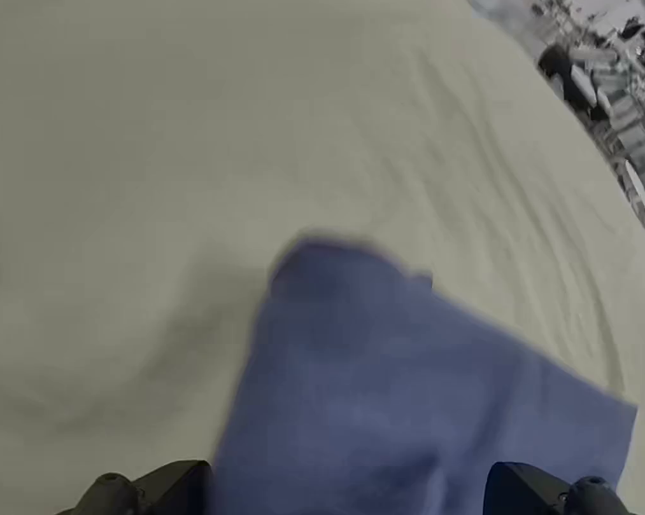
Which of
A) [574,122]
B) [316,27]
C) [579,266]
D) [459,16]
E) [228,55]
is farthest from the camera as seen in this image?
[574,122]

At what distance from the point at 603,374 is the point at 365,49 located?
426mm

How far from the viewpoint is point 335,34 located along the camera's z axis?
0.993 ft

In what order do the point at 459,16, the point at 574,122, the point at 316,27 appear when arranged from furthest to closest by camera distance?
the point at 574,122 > the point at 459,16 > the point at 316,27

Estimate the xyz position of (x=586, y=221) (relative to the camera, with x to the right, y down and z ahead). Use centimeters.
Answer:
(39.0, -6.6, 44.7)

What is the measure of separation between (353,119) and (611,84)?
541.8cm

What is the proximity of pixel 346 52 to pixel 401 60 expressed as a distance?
0.08m

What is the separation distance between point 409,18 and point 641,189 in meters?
1.56

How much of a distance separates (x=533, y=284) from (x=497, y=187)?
101 millimetres

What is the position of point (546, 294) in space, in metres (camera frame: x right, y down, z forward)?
(0.207, 0.030, 0.292)

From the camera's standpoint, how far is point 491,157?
34.4cm

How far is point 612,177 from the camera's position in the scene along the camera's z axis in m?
0.76

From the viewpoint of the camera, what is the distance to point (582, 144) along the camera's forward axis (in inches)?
26.65

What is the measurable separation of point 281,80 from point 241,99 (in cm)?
4.0

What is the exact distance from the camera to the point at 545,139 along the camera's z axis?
1.633 ft

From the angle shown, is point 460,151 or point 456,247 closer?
point 456,247

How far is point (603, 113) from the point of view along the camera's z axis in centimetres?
353.3

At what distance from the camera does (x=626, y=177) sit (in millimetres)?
1186

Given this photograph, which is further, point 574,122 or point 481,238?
point 574,122

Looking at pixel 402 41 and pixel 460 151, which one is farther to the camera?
pixel 402 41

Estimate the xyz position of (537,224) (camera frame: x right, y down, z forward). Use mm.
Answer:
(225, -41, 338)

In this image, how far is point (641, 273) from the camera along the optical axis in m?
0.58

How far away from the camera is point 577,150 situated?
2.022ft
